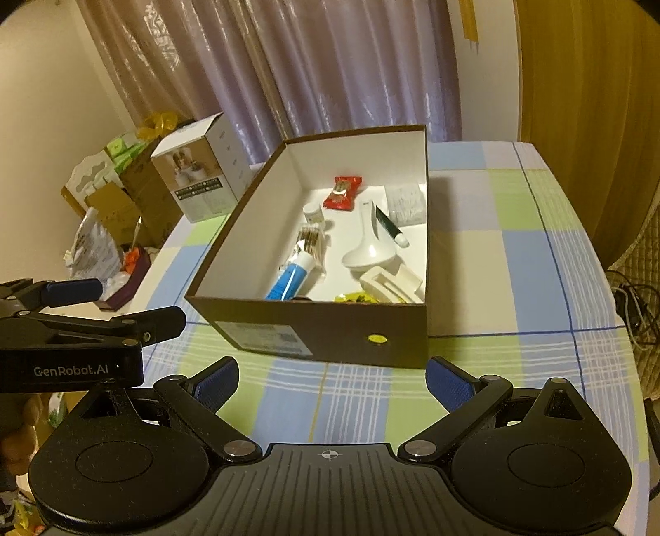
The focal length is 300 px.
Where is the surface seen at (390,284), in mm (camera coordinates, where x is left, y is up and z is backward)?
(-72, 1, -355)

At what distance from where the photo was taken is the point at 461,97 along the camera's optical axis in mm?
1079

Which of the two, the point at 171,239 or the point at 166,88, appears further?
the point at 166,88

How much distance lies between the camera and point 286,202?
51.2cm

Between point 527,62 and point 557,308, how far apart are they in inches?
19.05

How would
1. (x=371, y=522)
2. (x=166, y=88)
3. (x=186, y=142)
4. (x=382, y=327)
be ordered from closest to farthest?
(x=371, y=522)
(x=382, y=327)
(x=186, y=142)
(x=166, y=88)

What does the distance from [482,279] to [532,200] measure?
0.203 m

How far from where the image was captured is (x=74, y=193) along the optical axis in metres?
1.015

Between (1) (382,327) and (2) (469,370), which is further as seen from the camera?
(2) (469,370)

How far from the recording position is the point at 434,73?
108.8 cm

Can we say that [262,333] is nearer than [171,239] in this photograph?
Yes

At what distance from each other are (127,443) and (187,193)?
0.601 meters

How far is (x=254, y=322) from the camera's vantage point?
11.97 inches

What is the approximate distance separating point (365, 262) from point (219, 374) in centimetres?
30.4

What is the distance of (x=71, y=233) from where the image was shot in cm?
117.9

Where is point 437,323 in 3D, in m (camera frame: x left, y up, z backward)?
(-0.126, -0.043, -0.338)

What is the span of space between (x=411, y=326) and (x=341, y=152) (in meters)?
0.357

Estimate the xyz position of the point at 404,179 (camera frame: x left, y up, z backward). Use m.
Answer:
(-0.132, 0.183, -0.499)

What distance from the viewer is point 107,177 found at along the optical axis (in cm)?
93.4

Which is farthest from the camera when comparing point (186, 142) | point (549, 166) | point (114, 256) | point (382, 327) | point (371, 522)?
point (114, 256)

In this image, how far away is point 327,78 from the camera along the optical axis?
1233 mm

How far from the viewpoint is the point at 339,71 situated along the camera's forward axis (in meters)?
1.204

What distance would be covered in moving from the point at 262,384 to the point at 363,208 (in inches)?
12.19
